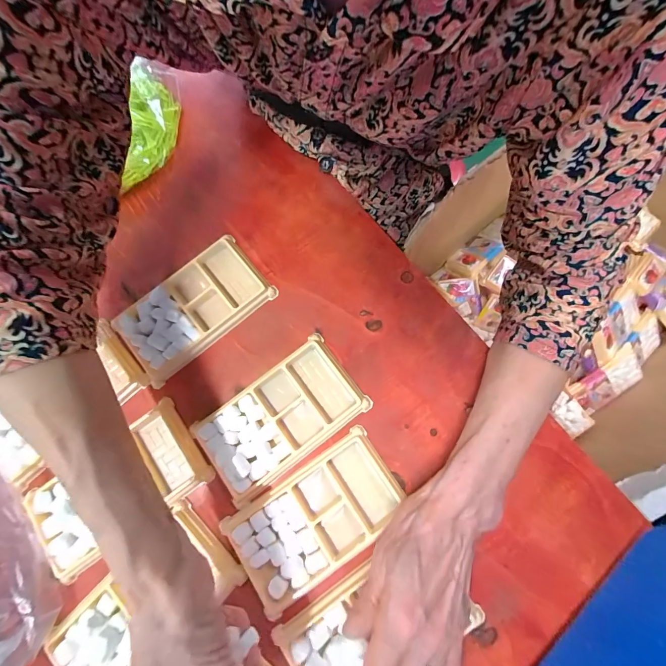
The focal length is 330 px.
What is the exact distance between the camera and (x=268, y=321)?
1.008 ft

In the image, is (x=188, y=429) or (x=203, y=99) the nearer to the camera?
(x=188, y=429)

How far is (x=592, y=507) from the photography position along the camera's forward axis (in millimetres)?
262

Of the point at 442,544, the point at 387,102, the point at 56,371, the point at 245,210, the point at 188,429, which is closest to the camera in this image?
the point at 56,371

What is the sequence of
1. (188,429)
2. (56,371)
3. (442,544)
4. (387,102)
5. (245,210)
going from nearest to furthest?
(56,371)
(442,544)
(387,102)
(188,429)
(245,210)

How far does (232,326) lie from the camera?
0.302 metres

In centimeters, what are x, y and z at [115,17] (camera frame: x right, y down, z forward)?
(-12.4, -18.0, 18.8)

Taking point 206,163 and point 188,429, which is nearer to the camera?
point 188,429

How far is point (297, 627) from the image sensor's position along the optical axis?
246mm

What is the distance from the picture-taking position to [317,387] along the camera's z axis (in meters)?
0.293

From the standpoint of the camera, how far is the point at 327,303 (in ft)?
1.015

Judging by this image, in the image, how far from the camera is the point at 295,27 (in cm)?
19.2

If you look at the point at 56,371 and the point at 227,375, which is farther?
the point at 227,375

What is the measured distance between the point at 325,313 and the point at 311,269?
0.046 metres

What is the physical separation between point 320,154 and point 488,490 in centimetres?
32.6

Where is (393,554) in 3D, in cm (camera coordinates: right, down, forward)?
(4.0, 14.7, 22.0)

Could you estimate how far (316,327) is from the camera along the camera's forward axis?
305 mm

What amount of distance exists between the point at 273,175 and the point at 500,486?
0.343 m

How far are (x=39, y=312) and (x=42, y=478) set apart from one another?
0.189m

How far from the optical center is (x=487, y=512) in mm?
225

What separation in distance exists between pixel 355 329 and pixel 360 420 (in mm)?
80

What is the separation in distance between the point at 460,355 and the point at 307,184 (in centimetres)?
22.6

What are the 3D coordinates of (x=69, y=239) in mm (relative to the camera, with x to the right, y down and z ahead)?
(-178, -63, 224)
